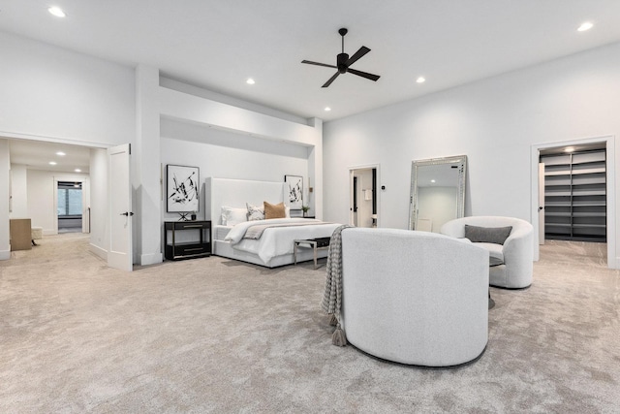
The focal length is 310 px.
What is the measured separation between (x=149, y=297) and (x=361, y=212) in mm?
7653

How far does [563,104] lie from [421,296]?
4988mm

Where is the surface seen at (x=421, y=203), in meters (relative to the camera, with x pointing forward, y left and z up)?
(6.39, -2.32, 0.08)

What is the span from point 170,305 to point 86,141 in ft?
10.9

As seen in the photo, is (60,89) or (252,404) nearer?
(252,404)

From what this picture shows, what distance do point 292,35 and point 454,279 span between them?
3.71 metres

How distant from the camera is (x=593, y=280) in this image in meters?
3.77

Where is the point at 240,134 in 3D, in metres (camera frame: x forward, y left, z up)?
(6.75, 1.52, 1.59)

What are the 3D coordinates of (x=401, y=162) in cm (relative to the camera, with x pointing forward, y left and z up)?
(675, -201, 98)

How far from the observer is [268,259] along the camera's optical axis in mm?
4488

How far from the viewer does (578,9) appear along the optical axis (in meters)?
3.55

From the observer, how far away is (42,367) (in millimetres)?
1813

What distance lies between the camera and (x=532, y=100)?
5.08 meters

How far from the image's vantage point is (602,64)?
14.7ft

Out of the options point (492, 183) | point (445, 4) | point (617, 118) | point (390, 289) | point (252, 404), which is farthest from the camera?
point (492, 183)

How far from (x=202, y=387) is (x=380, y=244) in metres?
1.23

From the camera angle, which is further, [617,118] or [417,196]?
[417,196]

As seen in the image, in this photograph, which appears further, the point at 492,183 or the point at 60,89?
the point at 492,183

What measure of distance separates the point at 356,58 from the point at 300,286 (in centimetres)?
290

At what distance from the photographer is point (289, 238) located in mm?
4746

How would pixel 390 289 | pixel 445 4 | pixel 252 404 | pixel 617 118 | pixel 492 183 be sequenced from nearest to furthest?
pixel 252 404, pixel 390 289, pixel 445 4, pixel 617 118, pixel 492 183

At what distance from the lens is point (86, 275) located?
4172mm

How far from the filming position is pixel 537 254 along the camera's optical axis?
506cm
